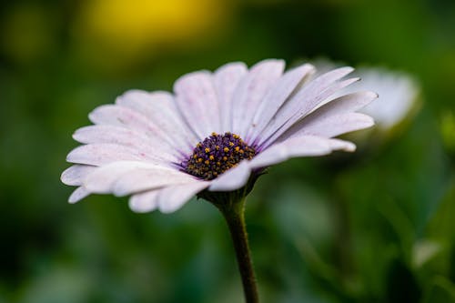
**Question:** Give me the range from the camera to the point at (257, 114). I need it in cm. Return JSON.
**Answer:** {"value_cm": 21.6}

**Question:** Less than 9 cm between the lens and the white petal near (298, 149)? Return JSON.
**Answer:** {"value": false}

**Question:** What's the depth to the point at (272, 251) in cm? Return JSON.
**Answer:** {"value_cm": 27.0}

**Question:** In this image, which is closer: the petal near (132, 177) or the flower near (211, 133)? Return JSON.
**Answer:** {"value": "petal"}

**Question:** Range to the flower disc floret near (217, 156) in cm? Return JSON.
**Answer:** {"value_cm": 20.6}

